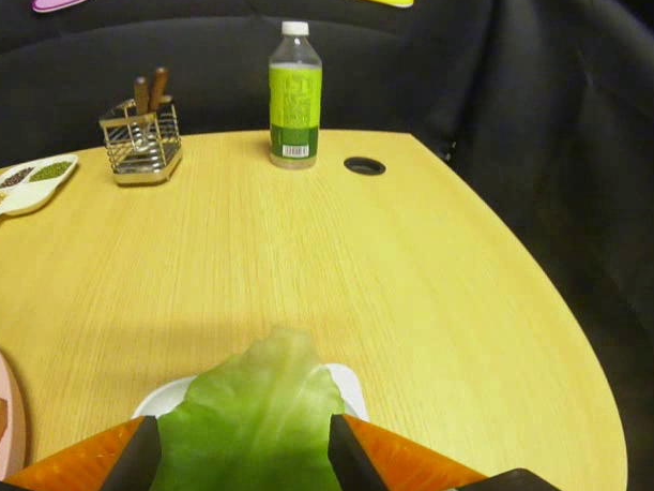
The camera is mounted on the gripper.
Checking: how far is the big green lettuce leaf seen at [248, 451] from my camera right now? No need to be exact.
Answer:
~13 centimeters
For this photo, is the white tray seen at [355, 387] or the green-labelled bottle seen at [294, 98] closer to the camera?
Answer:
The white tray
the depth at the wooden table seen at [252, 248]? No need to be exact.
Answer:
~31 centimeters
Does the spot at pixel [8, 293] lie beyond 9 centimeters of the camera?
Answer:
Yes
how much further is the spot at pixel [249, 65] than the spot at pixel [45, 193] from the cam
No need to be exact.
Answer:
~19 centimeters
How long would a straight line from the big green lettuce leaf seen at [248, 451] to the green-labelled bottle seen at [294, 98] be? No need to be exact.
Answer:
~39 centimeters
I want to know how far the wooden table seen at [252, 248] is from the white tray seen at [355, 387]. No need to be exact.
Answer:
~17 centimeters
